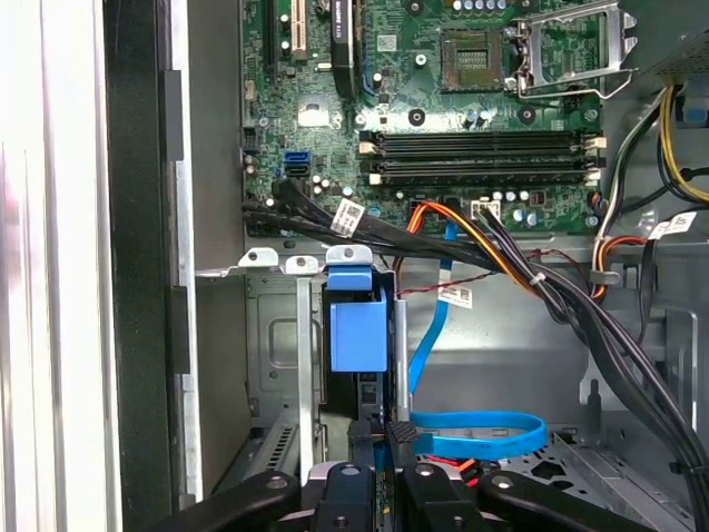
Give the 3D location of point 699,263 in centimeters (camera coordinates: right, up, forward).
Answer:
(16.9, 0.1, 21.4)

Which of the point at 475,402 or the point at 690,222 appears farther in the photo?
the point at 475,402

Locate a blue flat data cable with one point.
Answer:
(488,446)

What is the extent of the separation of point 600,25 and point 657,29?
0.045 m

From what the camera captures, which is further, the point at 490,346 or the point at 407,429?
the point at 490,346

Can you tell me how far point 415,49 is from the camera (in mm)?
305

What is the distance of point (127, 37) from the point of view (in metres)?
0.150

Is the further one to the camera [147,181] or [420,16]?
[420,16]

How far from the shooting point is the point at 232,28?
0.955 ft

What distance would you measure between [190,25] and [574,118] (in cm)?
25.5

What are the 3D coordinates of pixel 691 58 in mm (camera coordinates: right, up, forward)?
(191, 118, 251)

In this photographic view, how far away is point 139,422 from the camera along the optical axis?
0.153 m

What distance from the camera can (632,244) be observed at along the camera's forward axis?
27.3 cm

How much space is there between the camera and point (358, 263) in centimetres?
16.5

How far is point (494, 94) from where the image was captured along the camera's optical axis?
0.995 ft

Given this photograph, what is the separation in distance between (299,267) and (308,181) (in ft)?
0.492

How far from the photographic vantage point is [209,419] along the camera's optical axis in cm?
22.2

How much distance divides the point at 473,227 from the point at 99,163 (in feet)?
0.912
